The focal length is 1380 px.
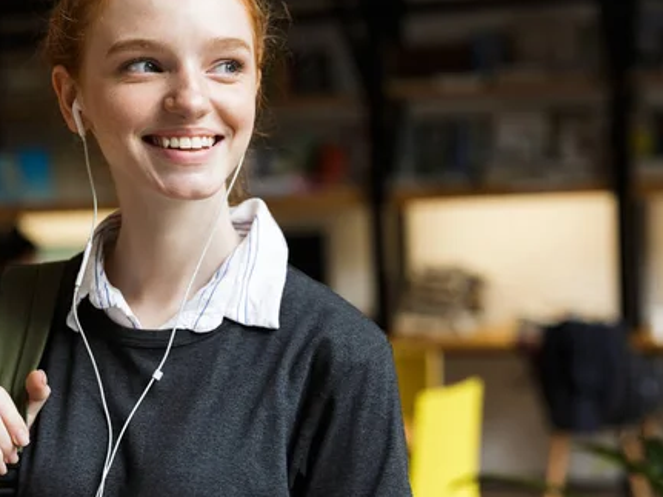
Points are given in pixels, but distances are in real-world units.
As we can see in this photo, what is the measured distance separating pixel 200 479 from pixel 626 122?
600 centimetres

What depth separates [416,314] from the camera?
284 inches

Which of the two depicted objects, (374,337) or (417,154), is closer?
(374,337)

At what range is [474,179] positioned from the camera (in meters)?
7.28

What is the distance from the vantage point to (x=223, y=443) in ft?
3.95

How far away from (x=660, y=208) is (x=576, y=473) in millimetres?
1466

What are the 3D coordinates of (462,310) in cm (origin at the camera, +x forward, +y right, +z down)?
(719, 68, 32)

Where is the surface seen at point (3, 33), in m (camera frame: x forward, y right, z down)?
(8.10, -1.92, -1.26)

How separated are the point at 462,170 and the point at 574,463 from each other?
1.67m

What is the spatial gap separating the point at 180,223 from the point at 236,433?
0.67 ft

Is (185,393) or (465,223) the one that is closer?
(185,393)

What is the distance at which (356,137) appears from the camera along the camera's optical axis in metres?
7.56

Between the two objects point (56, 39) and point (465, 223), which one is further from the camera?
point (465, 223)

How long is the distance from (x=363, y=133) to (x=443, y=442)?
3.28 metres

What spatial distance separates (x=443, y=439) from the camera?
177 inches

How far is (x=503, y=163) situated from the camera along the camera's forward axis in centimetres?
724

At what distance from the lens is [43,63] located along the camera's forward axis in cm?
144

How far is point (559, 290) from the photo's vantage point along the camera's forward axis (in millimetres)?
7339

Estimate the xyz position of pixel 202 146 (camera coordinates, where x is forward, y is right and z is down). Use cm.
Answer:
(122, -11, -9)

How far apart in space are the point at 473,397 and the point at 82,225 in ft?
12.9

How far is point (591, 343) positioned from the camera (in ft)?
20.4
